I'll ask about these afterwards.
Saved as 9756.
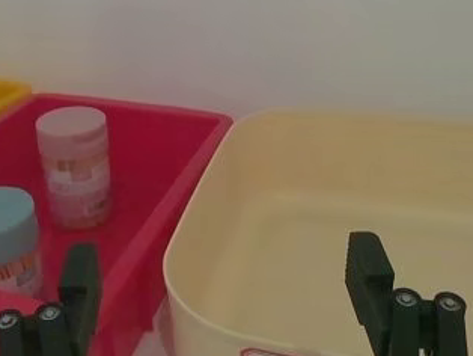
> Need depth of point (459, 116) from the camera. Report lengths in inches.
about 19.1 inches
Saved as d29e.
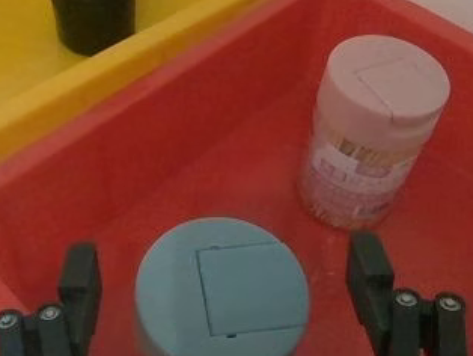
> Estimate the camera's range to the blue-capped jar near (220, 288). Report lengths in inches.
about 6.7 inches
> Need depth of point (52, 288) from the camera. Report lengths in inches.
about 10.1 inches
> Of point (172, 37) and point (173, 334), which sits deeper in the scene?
point (172, 37)
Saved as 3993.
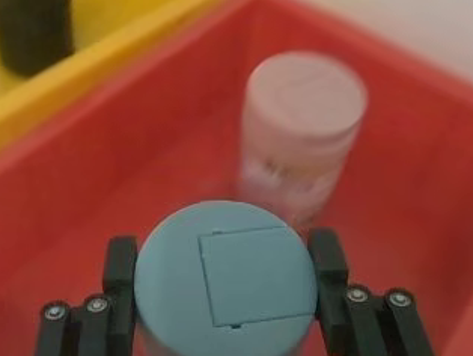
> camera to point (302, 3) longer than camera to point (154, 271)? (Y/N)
Y
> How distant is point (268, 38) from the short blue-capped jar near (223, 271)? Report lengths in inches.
about 7.7 inches
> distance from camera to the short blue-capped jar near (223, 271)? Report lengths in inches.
about 6.2 inches
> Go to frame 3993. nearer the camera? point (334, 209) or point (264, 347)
point (264, 347)
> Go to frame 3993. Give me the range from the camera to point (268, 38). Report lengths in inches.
about 12.8 inches
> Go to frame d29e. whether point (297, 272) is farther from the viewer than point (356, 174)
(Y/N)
N
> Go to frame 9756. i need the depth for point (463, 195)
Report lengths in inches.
about 18.1 inches
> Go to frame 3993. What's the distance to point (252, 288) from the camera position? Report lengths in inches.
about 6.1 inches
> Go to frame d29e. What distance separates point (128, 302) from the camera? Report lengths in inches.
about 9.9 inches
